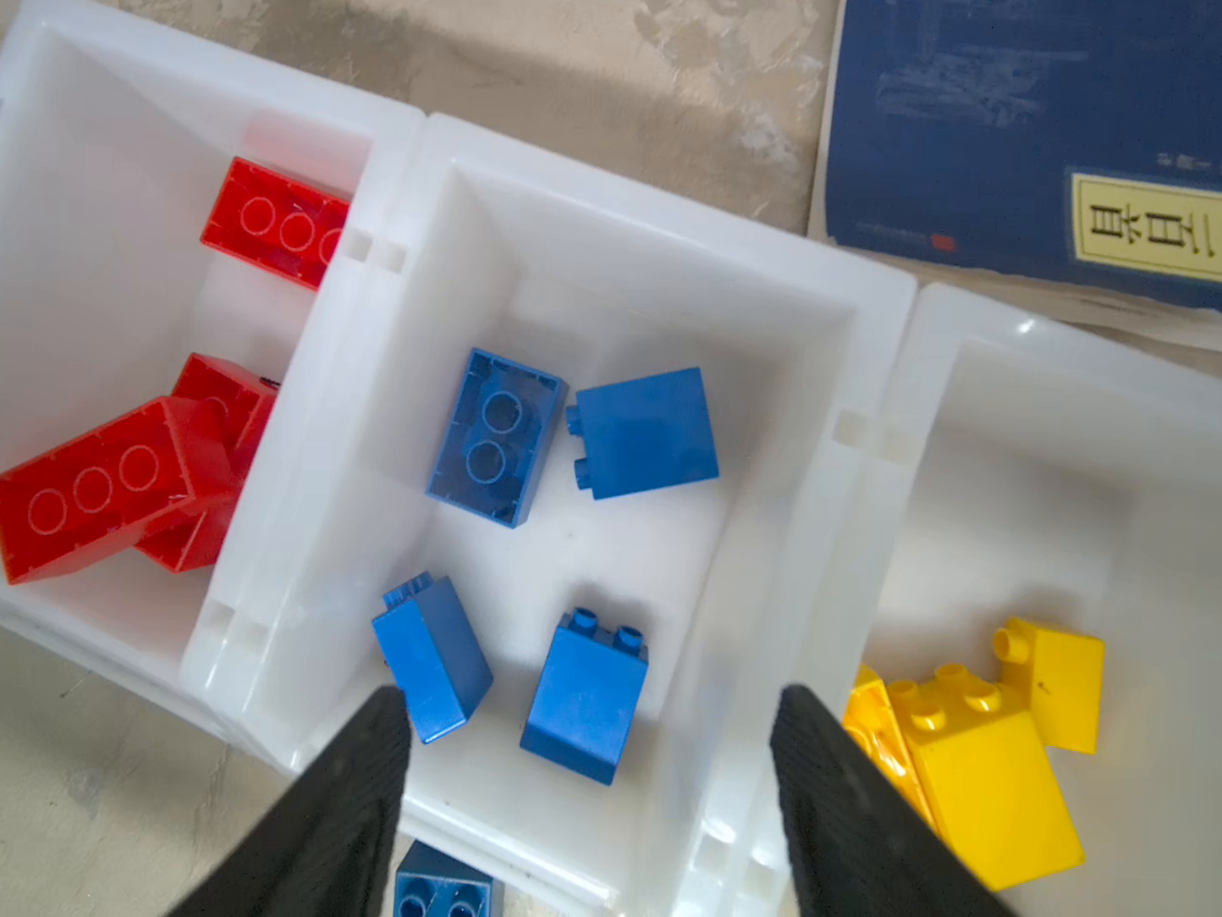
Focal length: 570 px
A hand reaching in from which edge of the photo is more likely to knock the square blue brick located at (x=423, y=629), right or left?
left
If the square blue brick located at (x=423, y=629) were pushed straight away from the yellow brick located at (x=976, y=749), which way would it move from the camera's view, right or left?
left
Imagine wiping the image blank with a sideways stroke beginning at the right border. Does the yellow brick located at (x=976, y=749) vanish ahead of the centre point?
yes
